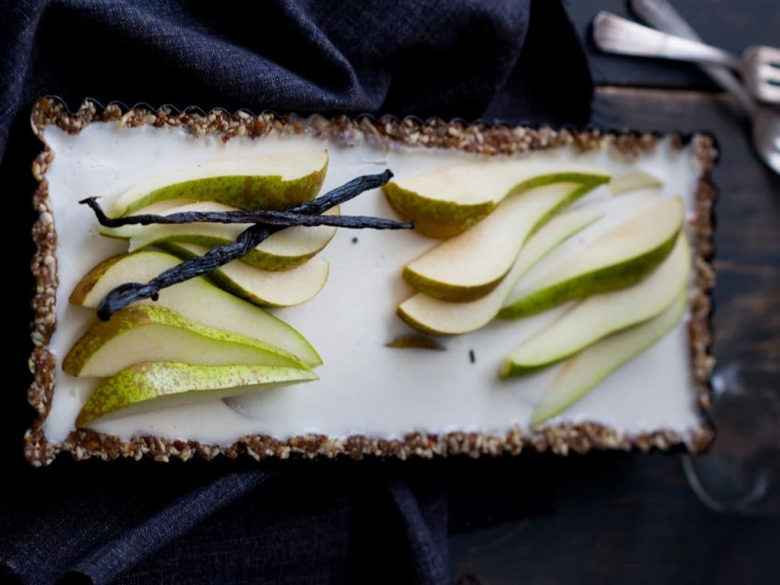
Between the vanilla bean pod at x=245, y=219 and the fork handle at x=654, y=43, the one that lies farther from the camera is the fork handle.
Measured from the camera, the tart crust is 0.581 m away.
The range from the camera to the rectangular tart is 0.580 m.
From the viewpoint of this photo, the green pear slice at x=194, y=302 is 0.542 m away.
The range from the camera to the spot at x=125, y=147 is 0.545 m.
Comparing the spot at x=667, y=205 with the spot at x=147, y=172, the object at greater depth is the spot at x=667, y=205.
